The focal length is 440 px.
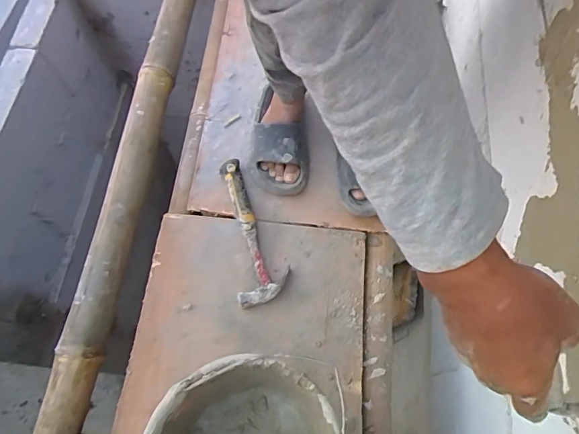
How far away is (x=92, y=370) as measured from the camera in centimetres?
74.6

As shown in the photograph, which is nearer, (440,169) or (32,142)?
(440,169)

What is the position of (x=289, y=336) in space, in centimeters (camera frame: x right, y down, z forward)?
(-0.1, 20.2, 74.1)

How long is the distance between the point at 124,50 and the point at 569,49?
1.41 metres

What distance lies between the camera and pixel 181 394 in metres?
0.55

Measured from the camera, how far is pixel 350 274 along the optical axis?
2.594 feet

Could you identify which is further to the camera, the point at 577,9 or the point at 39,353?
the point at 39,353

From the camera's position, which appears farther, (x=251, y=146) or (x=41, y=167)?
(x=41, y=167)

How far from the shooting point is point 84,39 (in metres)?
1.32

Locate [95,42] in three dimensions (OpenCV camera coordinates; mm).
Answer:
(-609, -546, 1375)

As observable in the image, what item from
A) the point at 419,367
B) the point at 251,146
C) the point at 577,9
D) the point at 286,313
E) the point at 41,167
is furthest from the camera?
the point at 41,167

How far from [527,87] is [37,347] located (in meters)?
1.29

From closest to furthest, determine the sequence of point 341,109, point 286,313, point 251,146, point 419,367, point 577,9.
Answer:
point 341,109 < point 577,9 < point 286,313 < point 251,146 < point 419,367

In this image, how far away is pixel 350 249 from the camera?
31.73 inches

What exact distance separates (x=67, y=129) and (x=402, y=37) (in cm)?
129.5

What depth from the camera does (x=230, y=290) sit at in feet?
2.54

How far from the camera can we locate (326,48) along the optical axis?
212 millimetres

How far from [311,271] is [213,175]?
0.28 m

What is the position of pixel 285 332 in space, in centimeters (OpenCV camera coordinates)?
(-0.7, 19.6, 74.3)

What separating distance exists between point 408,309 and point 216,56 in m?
0.76

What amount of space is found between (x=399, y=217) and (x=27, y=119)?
3.775 ft

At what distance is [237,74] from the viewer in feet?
3.08

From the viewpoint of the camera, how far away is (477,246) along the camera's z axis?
0.839ft
